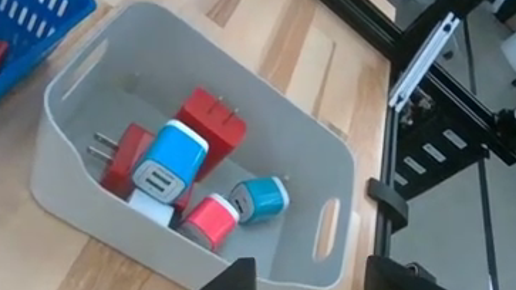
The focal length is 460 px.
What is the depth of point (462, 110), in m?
0.73
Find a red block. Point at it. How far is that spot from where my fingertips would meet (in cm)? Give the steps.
Where the fingertips would meet: at (317, 277), depth ≈ 11.0 cm
Red block: at (203, 114), depth ≈ 31.8 cm
Ahead = object depth - fingertip depth = 31.8 - 11.0 = 20.8 cm
Right of the fingertips ≈ -5.9 cm
Down from the fingertips ≈ -7.6 cm
Distance = √(ahead² + right² + down²) = √(20.8² + (-5.9)² + (-7.6)²) = 22.9 cm
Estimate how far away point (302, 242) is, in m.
0.35
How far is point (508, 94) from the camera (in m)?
3.97
